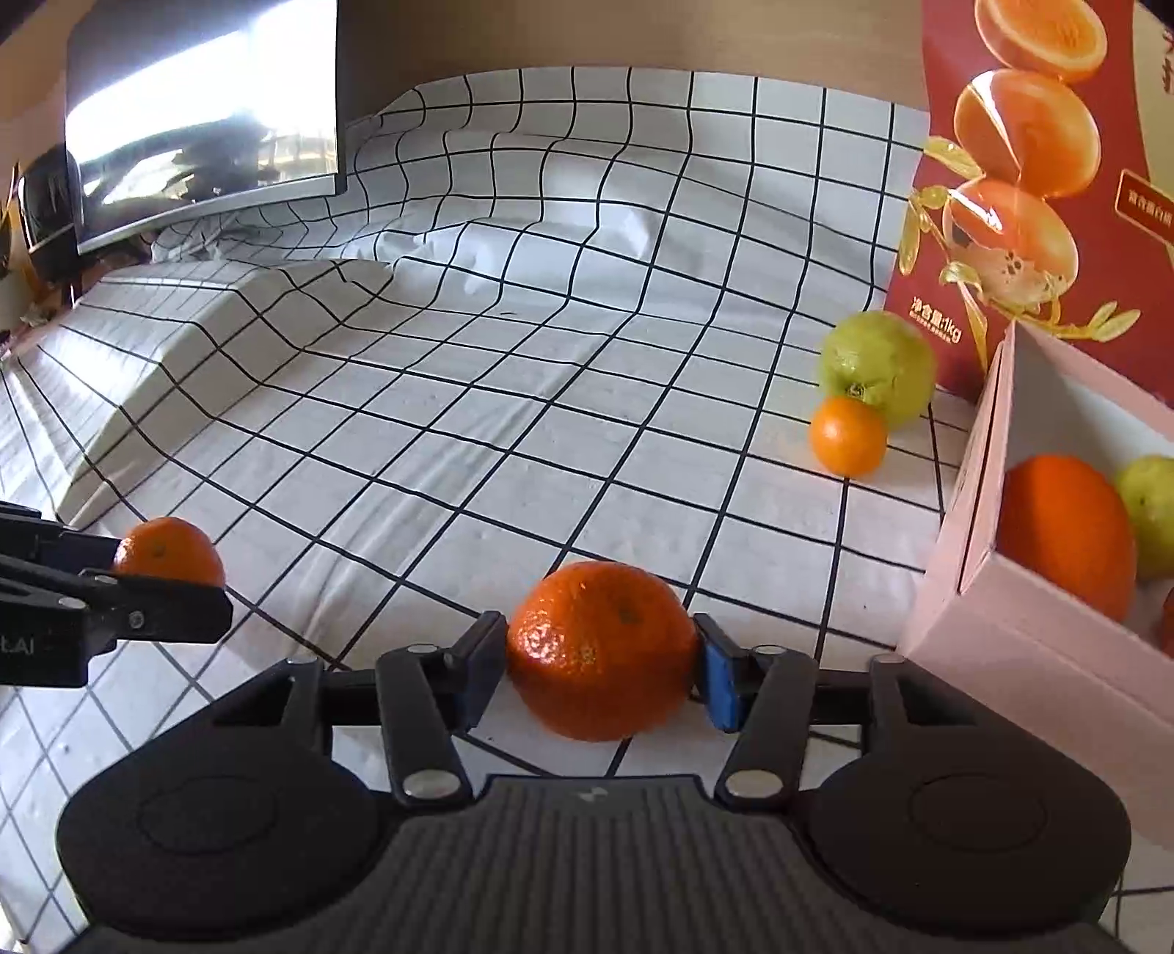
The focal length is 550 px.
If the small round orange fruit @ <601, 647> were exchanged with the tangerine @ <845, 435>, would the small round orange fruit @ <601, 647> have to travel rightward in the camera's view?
yes
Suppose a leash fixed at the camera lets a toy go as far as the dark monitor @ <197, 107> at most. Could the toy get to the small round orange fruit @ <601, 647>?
yes
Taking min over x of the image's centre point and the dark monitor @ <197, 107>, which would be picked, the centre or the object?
the object
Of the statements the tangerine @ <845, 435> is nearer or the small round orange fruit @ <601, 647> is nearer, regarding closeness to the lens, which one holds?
the small round orange fruit is nearer
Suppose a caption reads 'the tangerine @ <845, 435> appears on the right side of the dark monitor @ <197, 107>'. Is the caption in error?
no
